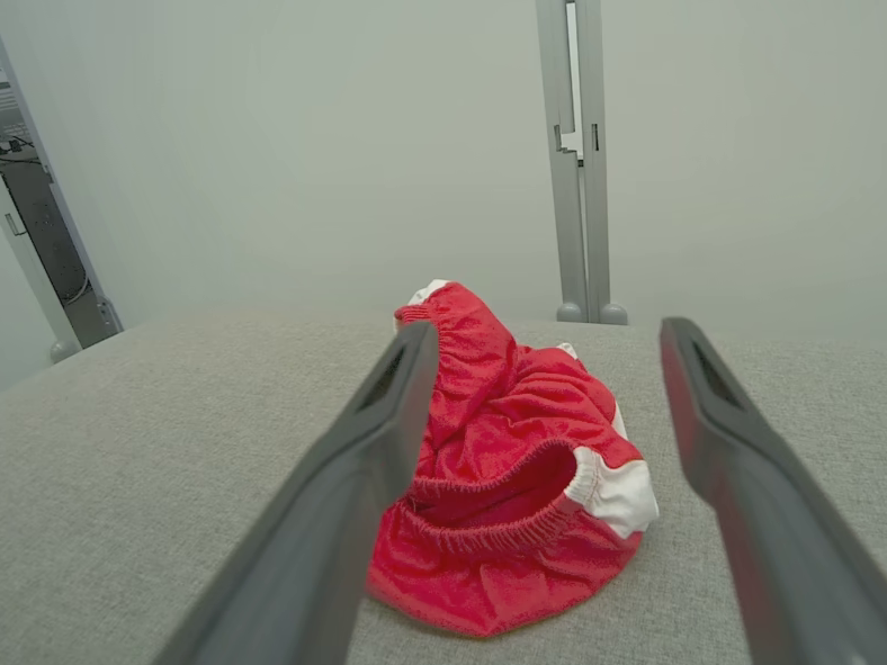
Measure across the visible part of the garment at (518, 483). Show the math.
Physical size ~ 13.4 cm
Endpoints: (504, 632), (532, 349)
Size in the image = sqrt((532 - 504)**2 + (632 - 349)**2) = 284 px
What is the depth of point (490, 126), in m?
0.778
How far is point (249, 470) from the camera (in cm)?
34.8
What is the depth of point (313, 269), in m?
0.976
